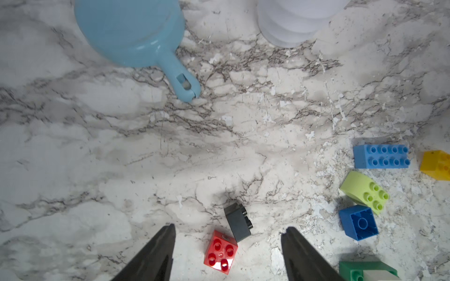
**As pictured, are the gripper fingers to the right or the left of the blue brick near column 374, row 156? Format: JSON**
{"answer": "left"}

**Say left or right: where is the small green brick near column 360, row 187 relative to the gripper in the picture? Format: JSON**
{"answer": "right"}

